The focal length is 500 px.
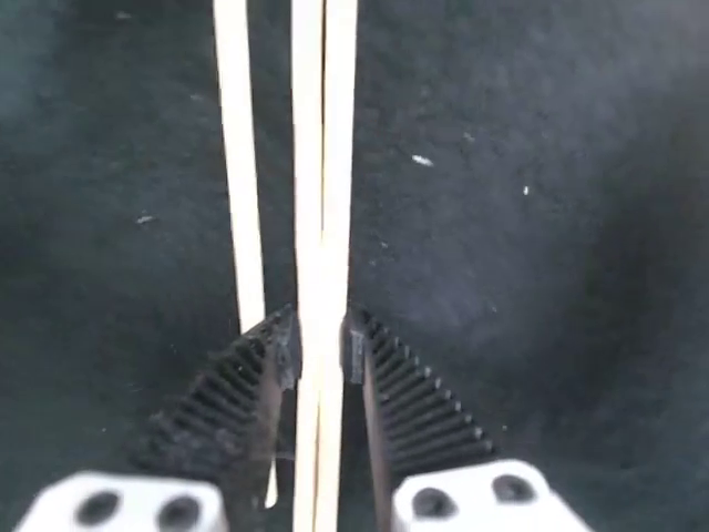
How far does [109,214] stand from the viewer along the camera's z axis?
110 mm

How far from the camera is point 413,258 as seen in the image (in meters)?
0.11

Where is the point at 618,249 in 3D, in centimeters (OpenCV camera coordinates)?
(5.8, -0.2, 10.9)

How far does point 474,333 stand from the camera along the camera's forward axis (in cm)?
11.7

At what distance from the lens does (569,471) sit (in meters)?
0.13

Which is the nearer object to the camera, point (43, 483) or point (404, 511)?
point (404, 511)

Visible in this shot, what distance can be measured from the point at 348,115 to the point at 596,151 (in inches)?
2.00

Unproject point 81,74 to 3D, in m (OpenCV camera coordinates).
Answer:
(-0.053, -0.037, 0.101)

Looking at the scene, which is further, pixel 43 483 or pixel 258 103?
pixel 43 483

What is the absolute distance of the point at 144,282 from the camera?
0.378 ft

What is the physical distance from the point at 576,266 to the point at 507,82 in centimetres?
4.3

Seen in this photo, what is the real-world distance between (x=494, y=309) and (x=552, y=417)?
34mm

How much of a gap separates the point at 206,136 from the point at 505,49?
0.201ft

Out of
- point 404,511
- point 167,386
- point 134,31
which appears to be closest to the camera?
point 404,511

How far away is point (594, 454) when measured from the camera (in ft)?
0.42

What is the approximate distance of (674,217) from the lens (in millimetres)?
107

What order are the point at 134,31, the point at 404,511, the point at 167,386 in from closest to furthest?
1. the point at 404,511
2. the point at 134,31
3. the point at 167,386

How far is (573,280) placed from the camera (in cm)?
11.2

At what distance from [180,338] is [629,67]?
0.11m

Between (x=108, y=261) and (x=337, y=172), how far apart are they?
5.6 cm

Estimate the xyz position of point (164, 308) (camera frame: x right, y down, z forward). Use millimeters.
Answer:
(-43, 12, 117)

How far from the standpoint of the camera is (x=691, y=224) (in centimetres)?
10.7

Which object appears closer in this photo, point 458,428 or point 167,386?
point 458,428
